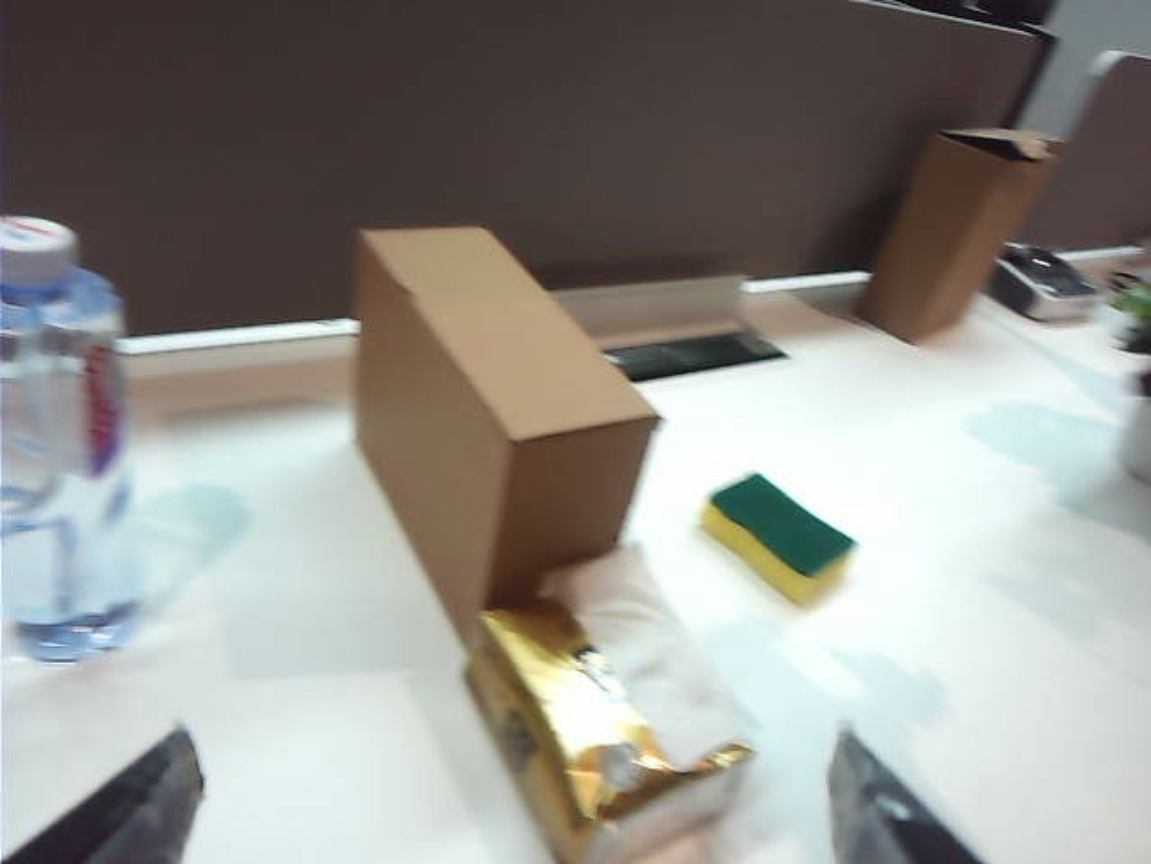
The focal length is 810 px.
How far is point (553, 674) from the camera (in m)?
0.421
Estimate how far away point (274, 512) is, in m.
0.558
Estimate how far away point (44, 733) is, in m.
0.401
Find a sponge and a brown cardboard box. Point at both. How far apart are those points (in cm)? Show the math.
Sponge: pixel (788, 548), depth: about 60.3 cm
Brown cardboard box: pixel (500, 432), depth: about 40.0 cm
Difference in the image plane: about 20.8 cm
Depth difference = 60.3 - 40.0 = 20.3 cm
Straight-line distance = sqrt(difference in the image plane^2 + depth difference^2) = sqrt(20.8^2 + 20.3^2) = 29.1 cm
